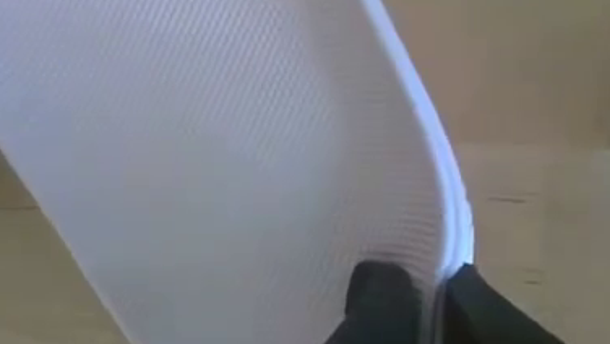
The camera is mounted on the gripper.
Question: what is distance of pixel <336, 119> to the camera
Round it. Don't use digits.
Answer: Twelve centimetres.

Question: what is distance of pixel <375, 73> to the camera
Round it. Don't use digits.
Answer: Eleven centimetres.

Question: what is distance of pixel <375, 41> to the camera
Round it. Don't use digits.
Answer: Eleven centimetres.

